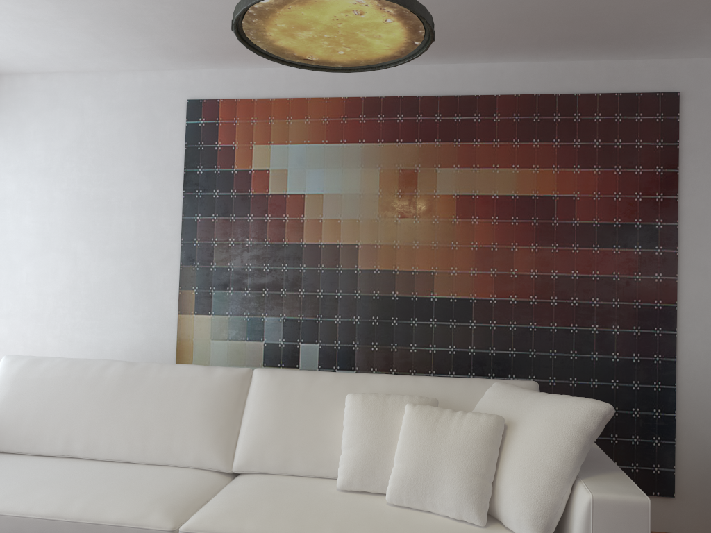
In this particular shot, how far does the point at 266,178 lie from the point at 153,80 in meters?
0.95

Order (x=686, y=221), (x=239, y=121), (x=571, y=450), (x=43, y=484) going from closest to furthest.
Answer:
(x=571, y=450) → (x=43, y=484) → (x=686, y=221) → (x=239, y=121)

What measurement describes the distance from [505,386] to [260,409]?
3.50 feet

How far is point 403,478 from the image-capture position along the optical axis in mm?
2267

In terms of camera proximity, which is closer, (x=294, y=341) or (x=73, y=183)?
(x=294, y=341)

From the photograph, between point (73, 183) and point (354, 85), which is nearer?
point (354, 85)

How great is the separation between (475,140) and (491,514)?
2013 mm

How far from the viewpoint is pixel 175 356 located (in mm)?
3648

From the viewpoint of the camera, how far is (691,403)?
3219 millimetres

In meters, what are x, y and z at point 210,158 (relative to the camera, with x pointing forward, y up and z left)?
(3.65, 0.64, 0.86)

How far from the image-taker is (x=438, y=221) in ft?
11.3

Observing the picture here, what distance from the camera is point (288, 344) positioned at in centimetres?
354

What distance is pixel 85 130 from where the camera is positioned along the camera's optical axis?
3.79 meters

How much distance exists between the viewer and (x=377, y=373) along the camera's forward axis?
3456mm

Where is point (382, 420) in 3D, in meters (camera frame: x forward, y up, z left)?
(2.47, -0.62, -0.11)

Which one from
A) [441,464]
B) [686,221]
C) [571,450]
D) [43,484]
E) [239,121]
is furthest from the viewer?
[239,121]

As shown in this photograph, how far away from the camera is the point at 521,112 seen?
340 centimetres

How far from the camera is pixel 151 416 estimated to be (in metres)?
2.76

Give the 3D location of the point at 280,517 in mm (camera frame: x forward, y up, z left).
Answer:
(2160, -881, 264)

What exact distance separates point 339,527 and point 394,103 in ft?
7.60

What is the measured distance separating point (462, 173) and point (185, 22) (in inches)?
64.5

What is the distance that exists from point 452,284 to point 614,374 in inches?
38.3

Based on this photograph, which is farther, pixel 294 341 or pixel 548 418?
pixel 294 341
